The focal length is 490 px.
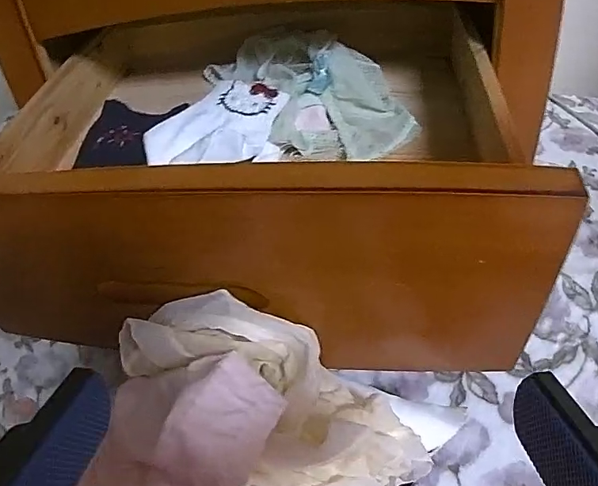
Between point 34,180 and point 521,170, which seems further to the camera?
point 34,180

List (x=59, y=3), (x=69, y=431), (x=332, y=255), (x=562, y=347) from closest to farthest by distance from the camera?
1. (x=69, y=431)
2. (x=332, y=255)
3. (x=59, y=3)
4. (x=562, y=347)

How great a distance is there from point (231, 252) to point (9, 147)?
23.2 centimetres

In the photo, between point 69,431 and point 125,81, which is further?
point 125,81

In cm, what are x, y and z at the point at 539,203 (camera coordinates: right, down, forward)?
(9.5, -1.5, 17.5)

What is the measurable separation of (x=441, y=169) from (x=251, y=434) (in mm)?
130

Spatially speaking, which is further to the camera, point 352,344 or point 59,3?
point 59,3

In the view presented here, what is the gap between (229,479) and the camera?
6.82 inches

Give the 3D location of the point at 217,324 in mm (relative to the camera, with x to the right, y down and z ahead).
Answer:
(-39, 39, 227)

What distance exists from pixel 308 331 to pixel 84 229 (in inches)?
4.77

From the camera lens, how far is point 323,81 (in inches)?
14.48

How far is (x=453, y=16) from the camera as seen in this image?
397 mm

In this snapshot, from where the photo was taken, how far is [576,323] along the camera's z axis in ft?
1.367

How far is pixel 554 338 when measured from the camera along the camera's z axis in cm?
41.0

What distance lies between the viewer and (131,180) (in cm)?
20.4

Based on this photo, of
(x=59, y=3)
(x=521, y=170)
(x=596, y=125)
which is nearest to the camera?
(x=521, y=170)

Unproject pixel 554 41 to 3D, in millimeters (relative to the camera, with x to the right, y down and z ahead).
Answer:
(187, -147, 299)

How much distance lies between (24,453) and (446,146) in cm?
33.7

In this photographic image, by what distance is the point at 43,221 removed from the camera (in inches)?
8.84

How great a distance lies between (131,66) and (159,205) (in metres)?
0.361

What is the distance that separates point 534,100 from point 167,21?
0.361 m

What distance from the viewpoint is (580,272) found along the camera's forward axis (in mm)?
454

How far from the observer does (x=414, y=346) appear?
26.3cm
